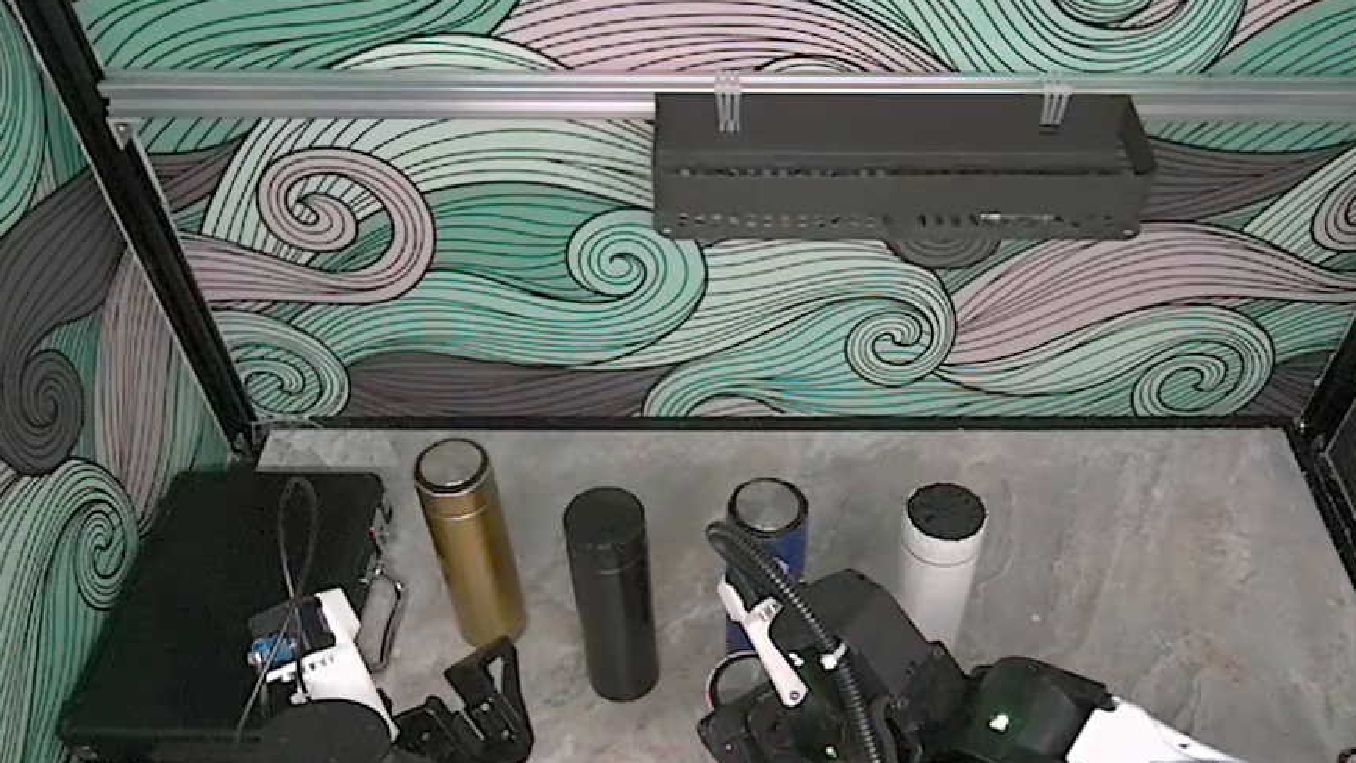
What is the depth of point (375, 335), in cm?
118.6
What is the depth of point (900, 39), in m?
0.95
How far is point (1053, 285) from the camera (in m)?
1.16
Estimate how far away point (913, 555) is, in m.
0.88
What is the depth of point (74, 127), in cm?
97.3
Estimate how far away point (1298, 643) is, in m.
1.07
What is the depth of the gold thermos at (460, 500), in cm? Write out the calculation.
Real span ≈ 11.2 cm
Opposite edges: (440, 439), (481, 561)
Span in the image = √((481 - 440)² + (561 - 439)²) = 129 px
Focal length ≈ 1140 px
Distance from the camera = focal length × real span / span in the image = 1140 × 11.2 / 129 = 99.0 cm
